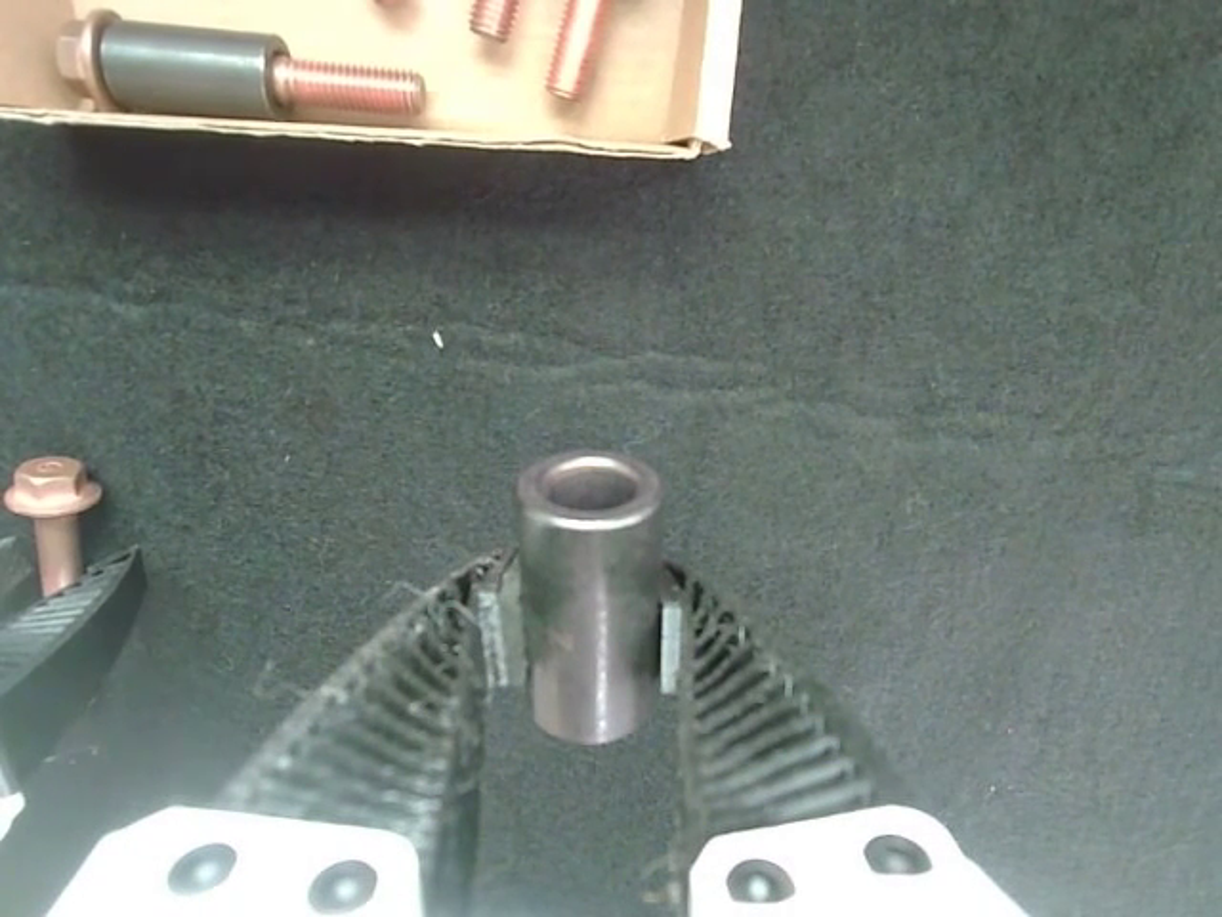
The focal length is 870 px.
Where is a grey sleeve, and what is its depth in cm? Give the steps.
Position in the image: (589, 595)
Edges: (588, 451), (595, 743)
Size in pixels = sqrt((595 - 588)^2 + (743 - 451)^2) = 292 px
Real size ≈ 4.2 cm
Distance = focal length * real size / size in pixels = 870 * 4.2 / 292 = 12.5 cm
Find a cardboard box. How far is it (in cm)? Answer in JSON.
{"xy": [384, 128], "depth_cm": 17.8}
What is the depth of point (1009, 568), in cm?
23.1
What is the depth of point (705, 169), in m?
0.209
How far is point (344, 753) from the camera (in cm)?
8.9
